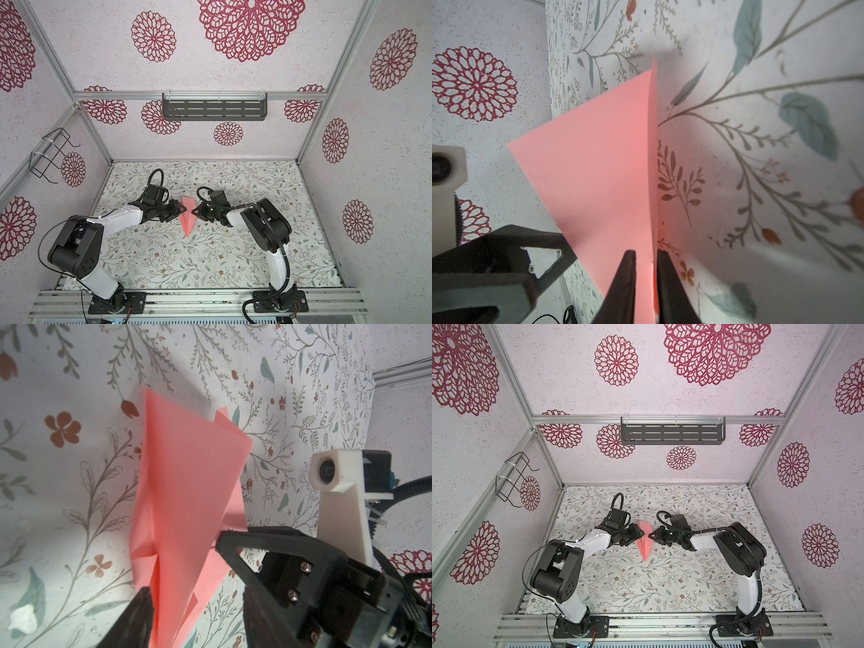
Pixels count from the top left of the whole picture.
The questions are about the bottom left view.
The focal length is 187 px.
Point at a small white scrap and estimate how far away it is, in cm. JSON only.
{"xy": [23, 617], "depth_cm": 9.9}
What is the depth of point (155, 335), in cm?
12.6
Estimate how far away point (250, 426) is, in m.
0.202
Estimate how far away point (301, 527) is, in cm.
32.1
